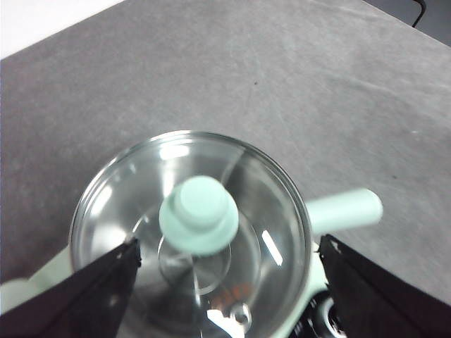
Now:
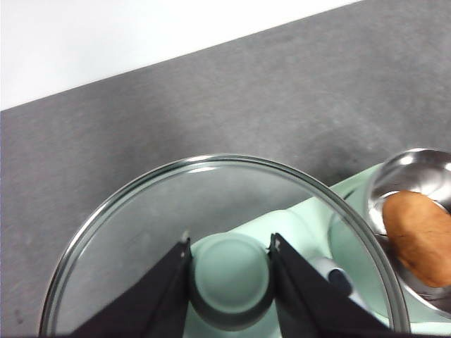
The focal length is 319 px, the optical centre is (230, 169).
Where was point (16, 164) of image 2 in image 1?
out of view
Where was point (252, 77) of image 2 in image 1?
[7, 109]
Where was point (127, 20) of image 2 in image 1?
out of view
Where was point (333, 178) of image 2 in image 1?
hidden
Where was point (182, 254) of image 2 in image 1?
on the gripper
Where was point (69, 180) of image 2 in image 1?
out of view
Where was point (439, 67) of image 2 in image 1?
[230, 45]
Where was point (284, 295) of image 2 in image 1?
on the gripper
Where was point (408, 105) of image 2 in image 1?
[204, 92]
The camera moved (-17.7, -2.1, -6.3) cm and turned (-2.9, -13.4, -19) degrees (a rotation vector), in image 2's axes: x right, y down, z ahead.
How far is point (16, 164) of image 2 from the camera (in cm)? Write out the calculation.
In image 1: out of view, so can't triangulate
Depth by eye ≈ 42.3 cm
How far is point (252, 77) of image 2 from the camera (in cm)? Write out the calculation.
In image 1: (7, 109)
Lens distortion: small
Corrected for the turn = (7, 109) rotated by (2.9, 13.4, 19) degrees = (130, 49)
Parallax in x = 130 - 252 = -122 px
Pixels from centre = 130 - 230 = -100 px
Depth = (focal length × move right - pixels from centre × move ahead) / parallax = (319 × (-17.7) - (-100) × (-6.3)) / (-122) = (-5646.3 - 630) / (-122) = -6276.3 / (-122) = 51.4 cm
